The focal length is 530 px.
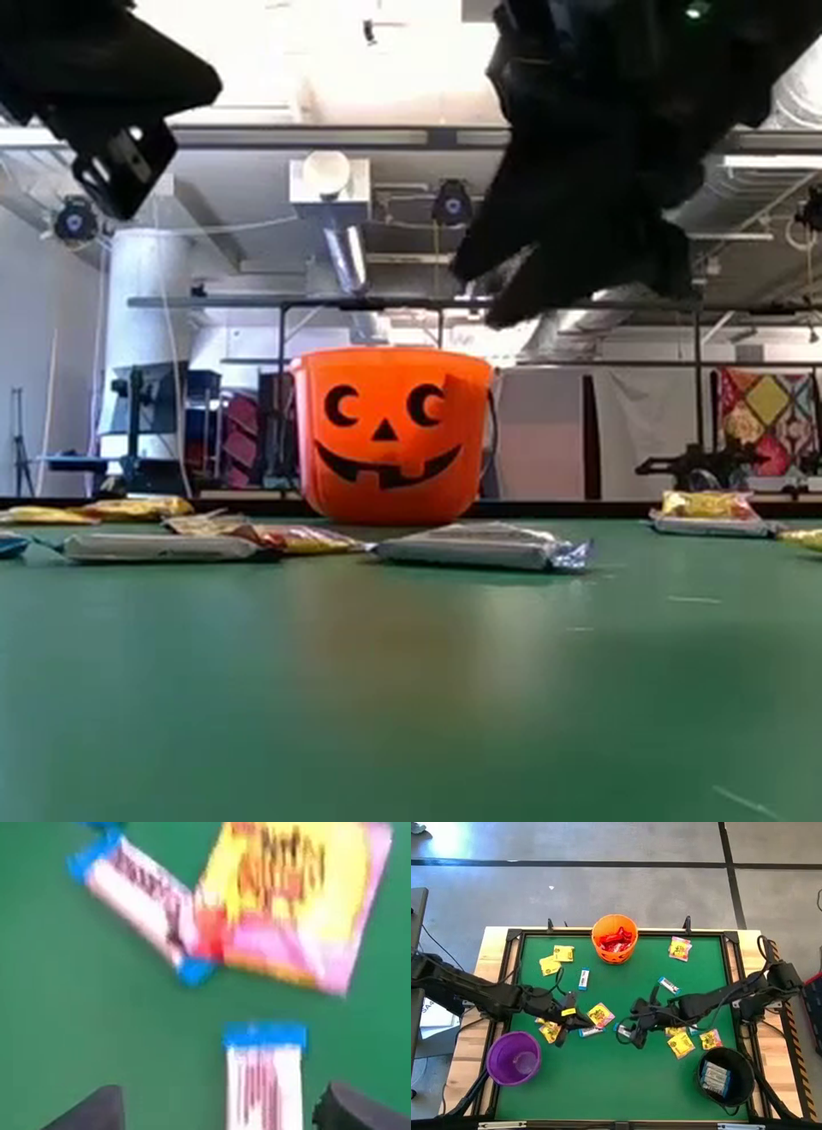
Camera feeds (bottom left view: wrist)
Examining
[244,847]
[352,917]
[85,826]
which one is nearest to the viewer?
[352,917]

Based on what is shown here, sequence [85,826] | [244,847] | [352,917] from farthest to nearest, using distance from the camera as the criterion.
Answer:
[85,826], [244,847], [352,917]

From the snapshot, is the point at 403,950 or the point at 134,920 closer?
the point at 403,950

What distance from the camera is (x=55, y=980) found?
0.835 ft

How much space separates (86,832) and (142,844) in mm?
35

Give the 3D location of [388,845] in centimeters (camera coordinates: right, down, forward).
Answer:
(8.1, -5.8, 24.4)

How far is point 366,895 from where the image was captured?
0.763ft

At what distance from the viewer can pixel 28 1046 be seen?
242 millimetres

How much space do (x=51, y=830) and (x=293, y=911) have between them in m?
0.151

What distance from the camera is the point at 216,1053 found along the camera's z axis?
0.221 metres

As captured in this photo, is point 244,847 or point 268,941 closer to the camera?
point 268,941

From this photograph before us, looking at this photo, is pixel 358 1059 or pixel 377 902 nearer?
pixel 358 1059

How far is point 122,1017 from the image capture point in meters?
0.238

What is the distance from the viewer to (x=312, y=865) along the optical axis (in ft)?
0.783

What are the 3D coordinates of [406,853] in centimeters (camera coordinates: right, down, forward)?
(8.9, -5.4, 24.1)

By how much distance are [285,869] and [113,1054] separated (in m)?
0.112

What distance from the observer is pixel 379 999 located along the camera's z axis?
0.216 metres

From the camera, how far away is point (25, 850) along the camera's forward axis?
295 mm

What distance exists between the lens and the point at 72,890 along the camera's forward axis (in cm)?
27.5

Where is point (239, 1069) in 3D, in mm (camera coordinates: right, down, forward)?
(13, 38, 209)

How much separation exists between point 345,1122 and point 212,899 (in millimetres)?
167

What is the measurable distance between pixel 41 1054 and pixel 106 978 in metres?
0.047
